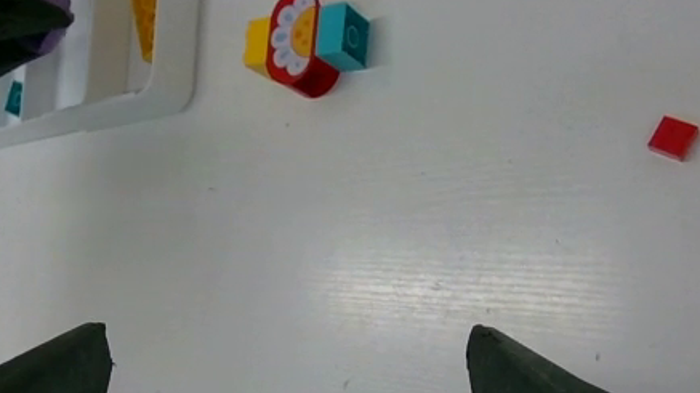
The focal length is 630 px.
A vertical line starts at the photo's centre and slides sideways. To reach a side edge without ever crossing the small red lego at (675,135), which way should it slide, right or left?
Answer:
left
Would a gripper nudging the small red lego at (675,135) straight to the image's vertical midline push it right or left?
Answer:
left
